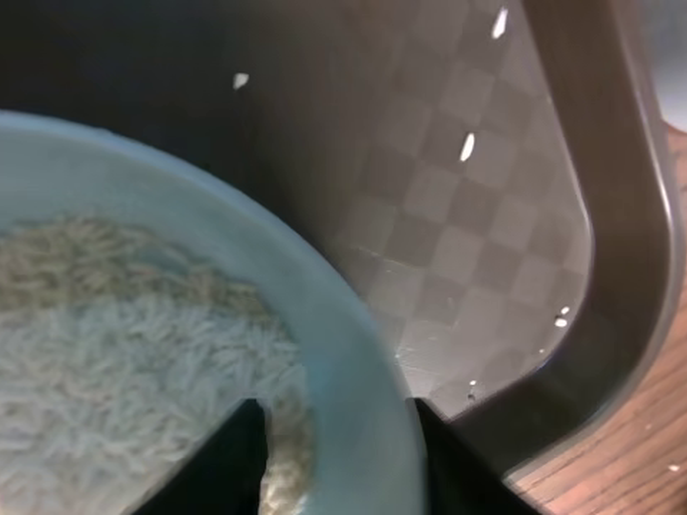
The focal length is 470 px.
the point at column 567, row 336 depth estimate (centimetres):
13.0
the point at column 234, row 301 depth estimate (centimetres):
9.3
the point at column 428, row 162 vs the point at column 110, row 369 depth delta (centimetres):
2.3
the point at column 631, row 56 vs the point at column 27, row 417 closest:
point at column 27, row 417
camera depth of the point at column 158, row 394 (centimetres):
9.1
